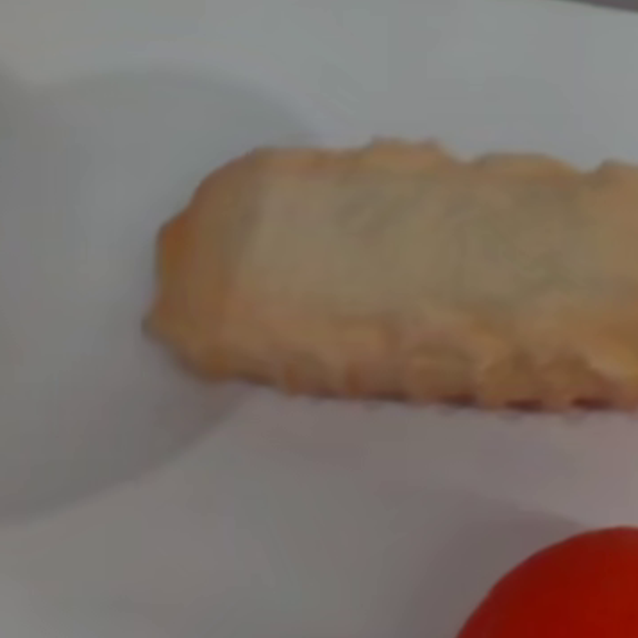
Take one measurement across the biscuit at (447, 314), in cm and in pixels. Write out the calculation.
Physical size: about 6.5 cm
Edge pixels: (441, 403), (459, 159)
Size in the image = sqrt((459 - 441)^2 + (403 - 159)^2) = 245 px
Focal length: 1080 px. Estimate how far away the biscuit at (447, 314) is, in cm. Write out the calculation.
Depth = focal length * physical size / size in the image = 1080 * 6.5 / 245 = 28.7 cm
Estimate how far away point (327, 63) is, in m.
0.362
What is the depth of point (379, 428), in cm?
27.7
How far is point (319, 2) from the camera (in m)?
0.381
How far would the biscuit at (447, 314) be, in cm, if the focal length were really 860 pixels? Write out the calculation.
Depth = focal length * physical size / size in the image = 860 * 6.5 / 245 = 22.8 cm
